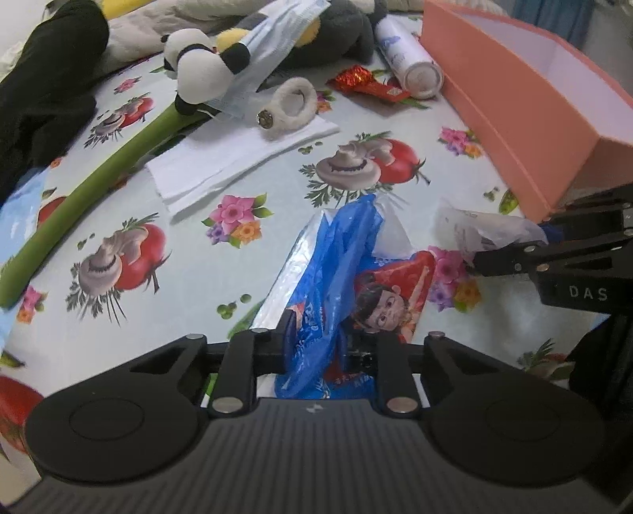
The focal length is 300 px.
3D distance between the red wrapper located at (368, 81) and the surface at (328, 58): 7 cm
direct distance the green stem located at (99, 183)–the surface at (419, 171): 34 cm
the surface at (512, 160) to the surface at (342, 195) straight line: 18 cm
